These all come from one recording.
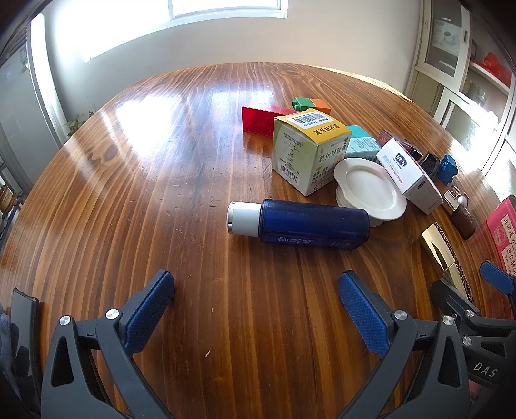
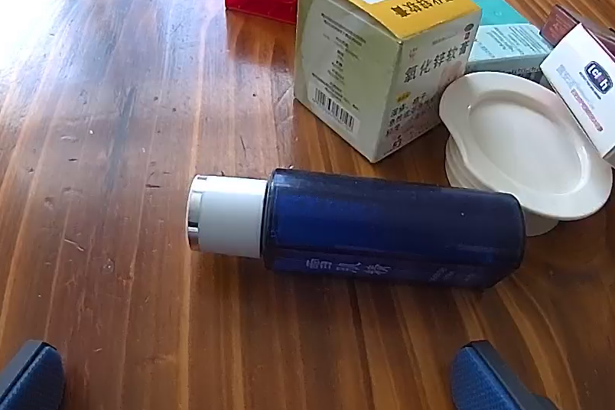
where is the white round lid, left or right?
right
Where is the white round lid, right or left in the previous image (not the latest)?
right
